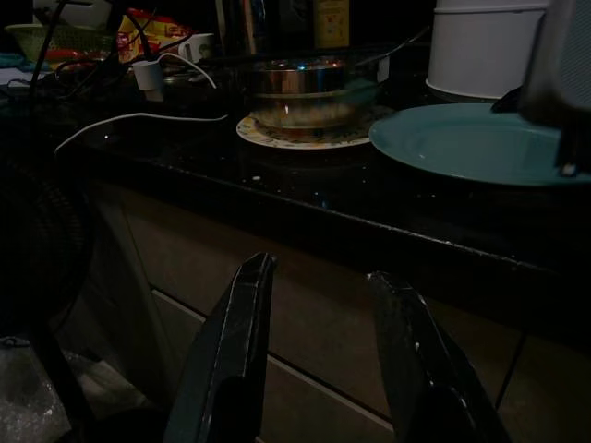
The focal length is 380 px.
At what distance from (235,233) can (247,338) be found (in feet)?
1.000

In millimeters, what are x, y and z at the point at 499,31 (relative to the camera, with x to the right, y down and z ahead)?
(234, -213, 438)

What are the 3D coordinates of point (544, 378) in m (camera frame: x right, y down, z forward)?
(0.157, 0.104, 0.238)

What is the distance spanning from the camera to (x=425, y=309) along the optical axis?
0.086 metres

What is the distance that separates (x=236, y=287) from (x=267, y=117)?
13.04 inches

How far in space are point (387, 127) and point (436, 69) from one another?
0.699 feet

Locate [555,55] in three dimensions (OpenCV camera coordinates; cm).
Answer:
(9.0, -5.5, 13.1)

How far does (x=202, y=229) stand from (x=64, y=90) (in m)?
0.518

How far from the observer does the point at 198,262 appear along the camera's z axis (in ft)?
1.472

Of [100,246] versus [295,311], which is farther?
[100,246]

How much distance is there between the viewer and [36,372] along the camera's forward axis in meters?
0.666

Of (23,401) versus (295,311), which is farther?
(23,401)

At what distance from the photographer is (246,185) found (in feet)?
1.025

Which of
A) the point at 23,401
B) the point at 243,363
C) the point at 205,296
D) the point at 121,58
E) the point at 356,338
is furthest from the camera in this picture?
the point at 121,58

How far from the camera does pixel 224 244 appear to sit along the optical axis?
39.3cm

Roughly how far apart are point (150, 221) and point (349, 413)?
32.5 cm

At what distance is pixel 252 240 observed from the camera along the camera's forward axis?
36.0cm

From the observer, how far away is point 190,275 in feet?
1.563

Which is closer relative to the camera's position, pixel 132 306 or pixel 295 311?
pixel 295 311

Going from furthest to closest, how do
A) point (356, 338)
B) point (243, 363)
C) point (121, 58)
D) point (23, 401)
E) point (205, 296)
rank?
1. point (121, 58)
2. point (23, 401)
3. point (205, 296)
4. point (356, 338)
5. point (243, 363)

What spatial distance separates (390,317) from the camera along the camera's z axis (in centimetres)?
9.2

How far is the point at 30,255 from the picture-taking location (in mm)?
543

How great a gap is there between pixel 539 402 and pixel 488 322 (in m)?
0.065
